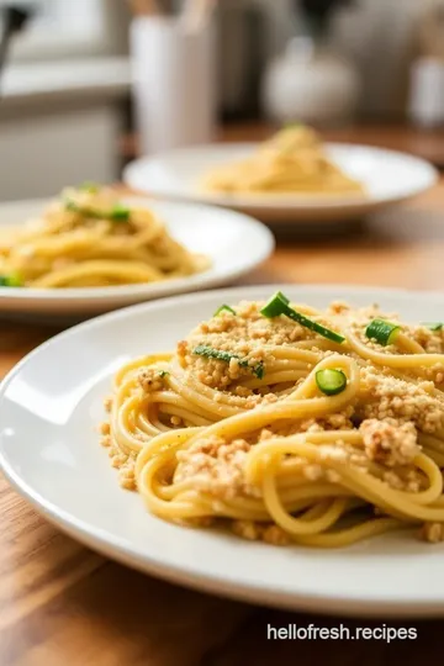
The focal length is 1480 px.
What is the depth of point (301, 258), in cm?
109.0
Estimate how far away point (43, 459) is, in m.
0.749
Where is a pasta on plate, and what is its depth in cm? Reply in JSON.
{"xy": [284, 168], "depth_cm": 124.8}
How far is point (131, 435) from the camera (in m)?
0.769
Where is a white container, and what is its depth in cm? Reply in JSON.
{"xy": [173, 83], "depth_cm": 157.1}
